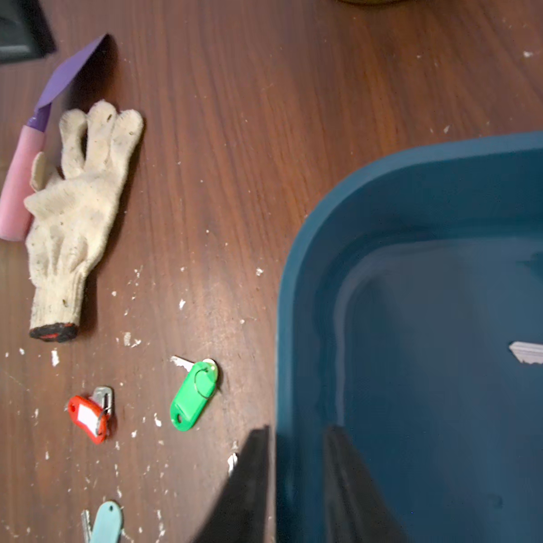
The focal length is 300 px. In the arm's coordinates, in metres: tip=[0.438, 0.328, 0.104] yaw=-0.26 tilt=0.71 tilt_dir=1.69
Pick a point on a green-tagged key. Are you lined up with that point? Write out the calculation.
Green-tagged key: pixel (195, 392)
Where the gripper would land, going straight down: (282, 445)
Offset right in the picture: about -0.088 m
Offset up in the picture: about -0.005 m, after correcting for the viewing angle (in raw pixels, the point is above the landing spot)
Picture right, in the arm's axes = (cos(yaw), sin(yaw)) = (cos(-0.26), sin(-0.26)) = (0.966, -0.257)
Picture up, in the arm's axes = (-sin(yaw), cos(yaw)) = (0.257, 0.966)
Move = offset right * picture right + offset up * picture up = -0.088 * (0.966, -0.257) + (-0.005) * (0.257, 0.966) = (-0.086, 0.018) m
Goal = tip + move = (0.438, 0.328) + (-0.086, 0.018) = (0.352, 0.346) m
Distance to move = sqrt((-0.086)^2 + 0.018^2) = 0.088 m
Lined up (within 0.02 m)? 0.088 >= 0.02, so no
